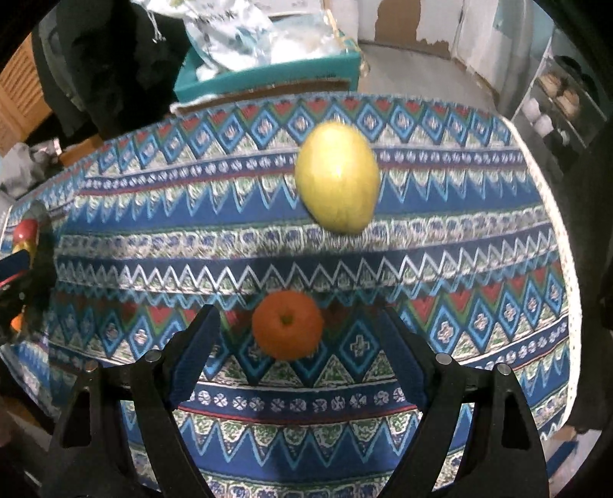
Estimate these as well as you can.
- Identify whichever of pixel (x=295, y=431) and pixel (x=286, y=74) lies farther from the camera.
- pixel (x=286, y=74)
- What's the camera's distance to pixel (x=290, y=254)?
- 7.3 in
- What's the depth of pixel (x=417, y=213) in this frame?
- 7.4 in
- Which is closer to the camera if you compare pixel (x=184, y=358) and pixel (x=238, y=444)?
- pixel (x=184, y=358)
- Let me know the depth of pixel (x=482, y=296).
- 6.0 in
